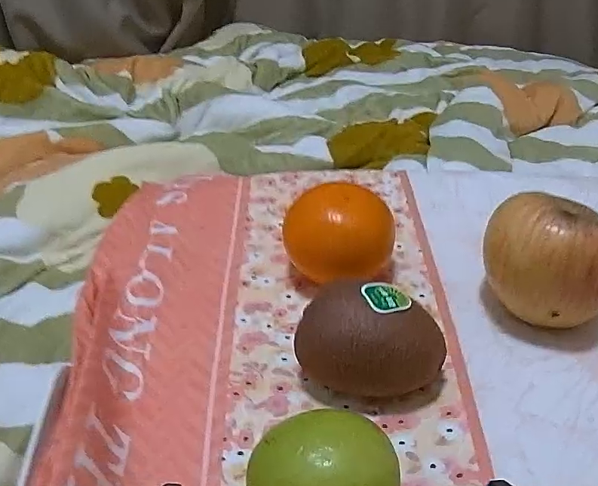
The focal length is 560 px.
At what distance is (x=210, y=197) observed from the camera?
37.2cm

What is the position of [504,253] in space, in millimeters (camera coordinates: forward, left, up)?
(251, -94, -2)

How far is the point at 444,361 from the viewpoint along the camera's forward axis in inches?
9.19

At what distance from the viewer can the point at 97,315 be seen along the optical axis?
0.260m

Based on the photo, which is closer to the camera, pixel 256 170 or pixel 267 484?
pixel 267 484

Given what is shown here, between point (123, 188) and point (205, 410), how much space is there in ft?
1.819

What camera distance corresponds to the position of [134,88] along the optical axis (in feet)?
3.305

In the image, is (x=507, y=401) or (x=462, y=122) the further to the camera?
(x=462, y=122)

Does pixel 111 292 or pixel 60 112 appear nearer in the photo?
pixel 111 292

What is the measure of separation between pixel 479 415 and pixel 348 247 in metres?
0.102

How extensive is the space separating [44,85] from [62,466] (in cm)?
92.8

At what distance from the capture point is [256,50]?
1181 mm

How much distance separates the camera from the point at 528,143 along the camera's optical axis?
0.881 meters

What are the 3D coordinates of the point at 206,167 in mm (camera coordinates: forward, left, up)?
(769, 127, 106)

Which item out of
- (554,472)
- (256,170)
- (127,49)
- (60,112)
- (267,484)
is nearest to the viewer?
(267,484)

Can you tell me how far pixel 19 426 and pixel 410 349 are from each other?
42.4cm

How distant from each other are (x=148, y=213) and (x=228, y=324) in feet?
0.371

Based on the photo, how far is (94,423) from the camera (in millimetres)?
206

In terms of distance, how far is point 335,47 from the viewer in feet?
4.040

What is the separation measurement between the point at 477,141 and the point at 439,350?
59.5 cm

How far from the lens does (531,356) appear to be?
25.1 centimetres

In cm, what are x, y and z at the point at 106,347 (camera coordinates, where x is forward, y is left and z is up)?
(25.1, 9.1, -4.6)

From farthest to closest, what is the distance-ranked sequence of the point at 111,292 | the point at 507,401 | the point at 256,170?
1. the point at 256,170
2. the point at 111,292
3. the point at 507,401
